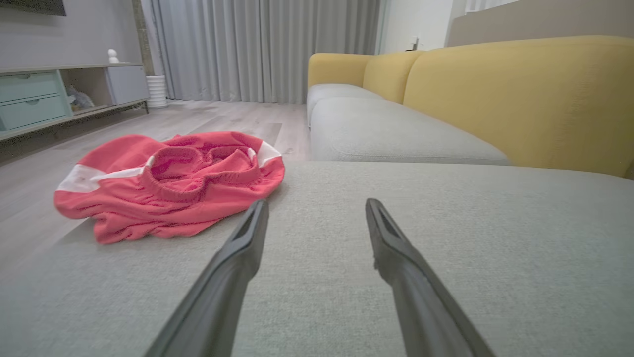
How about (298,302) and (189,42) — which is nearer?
(298,302)

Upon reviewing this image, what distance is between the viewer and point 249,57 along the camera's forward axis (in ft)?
11.163

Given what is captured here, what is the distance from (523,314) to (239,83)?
3.960 meters

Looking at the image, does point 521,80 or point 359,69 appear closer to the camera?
point 521,80

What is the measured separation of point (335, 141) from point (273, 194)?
17.49 inches

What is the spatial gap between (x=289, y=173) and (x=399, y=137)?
448 mm

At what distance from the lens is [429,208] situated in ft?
1.023

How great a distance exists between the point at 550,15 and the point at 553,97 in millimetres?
623

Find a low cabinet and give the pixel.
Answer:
(45, 99)

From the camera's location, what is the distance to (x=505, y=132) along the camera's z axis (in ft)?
2.543

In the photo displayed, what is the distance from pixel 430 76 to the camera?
1.287 meters

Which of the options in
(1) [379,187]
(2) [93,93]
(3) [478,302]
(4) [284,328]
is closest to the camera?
(4) [284,328]

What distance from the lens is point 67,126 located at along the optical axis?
6.604 ft

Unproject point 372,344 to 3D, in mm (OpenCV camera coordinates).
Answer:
(40, 112, 171)

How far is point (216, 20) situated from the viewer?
3.175 meters

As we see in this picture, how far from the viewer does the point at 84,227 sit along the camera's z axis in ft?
0.919

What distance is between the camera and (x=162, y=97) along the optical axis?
9.437 ft

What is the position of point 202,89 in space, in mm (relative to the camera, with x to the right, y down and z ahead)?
(-1699, -1477, 3530)
